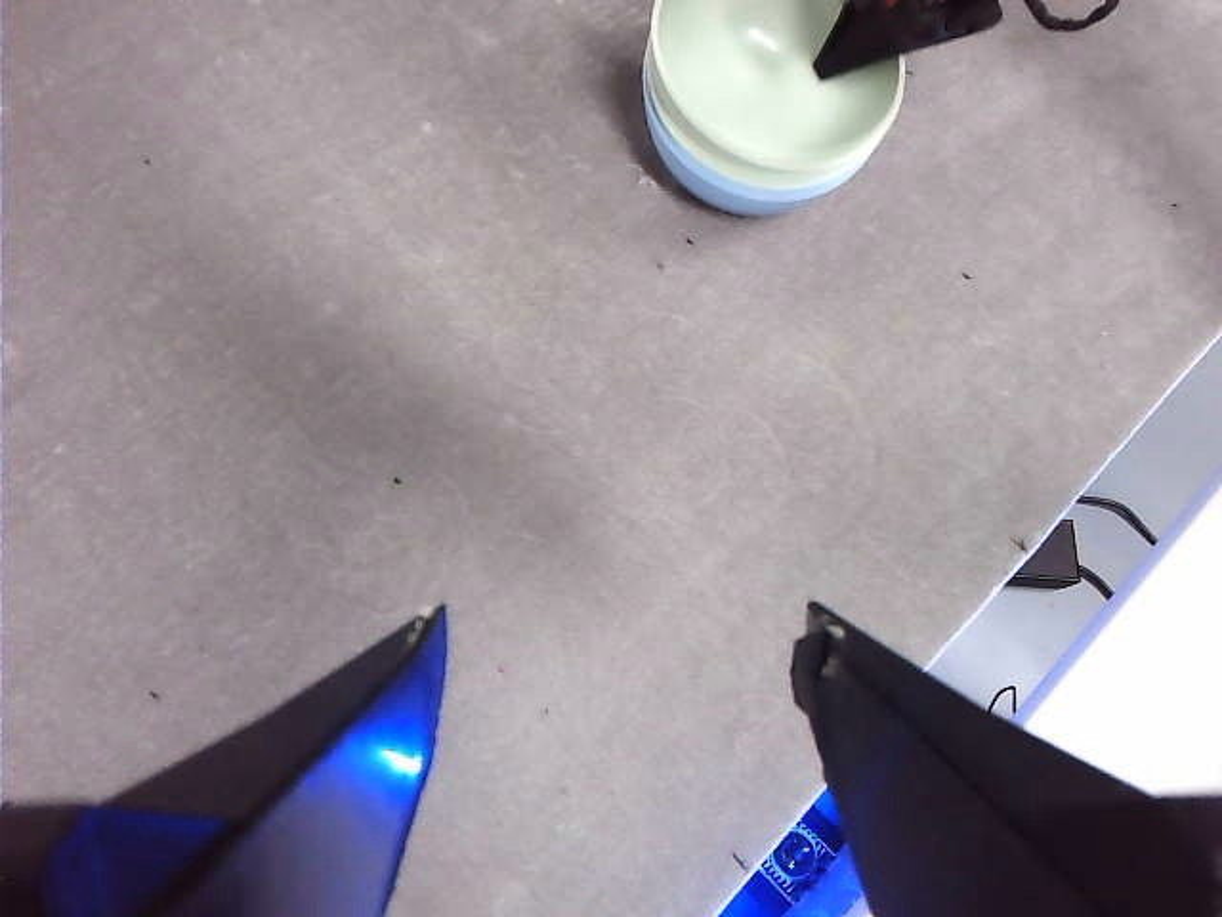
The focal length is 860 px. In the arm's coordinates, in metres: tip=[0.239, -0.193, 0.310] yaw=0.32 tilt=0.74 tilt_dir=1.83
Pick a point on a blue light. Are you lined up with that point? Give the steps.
Blue light: at (409, 765)
Going straight down, the gripper lands at: (592, 755)
Offset right in the image ≈ -0.029 m
Offset up in the image ≈ -0.020 m
Image right, in the arm's axes = (cos(yaw), sin(yaw)) = (cos(0.32), sin(0.32)) = (0.949, 0.315)
Image up, in the arm's axes = (-sin(yaw), cos(yaw)) = (-0.315, 0.949)
Move = offset right · image right + offset up · image up = -0.029 · (0.949, 0.315) + (-0.020) · (-0.315, 0.949) = (-0.021, -0.028) m
Target = tip + move = (0.239, -0.193) + (-0.021, -0.028) = (0.218, -0.221) m
Length of the move = √((-0.021)² + (-0.028)²) = 0.035 m
Lined up (within 0.02 m)? 0.035 ≥ 0.02, so no
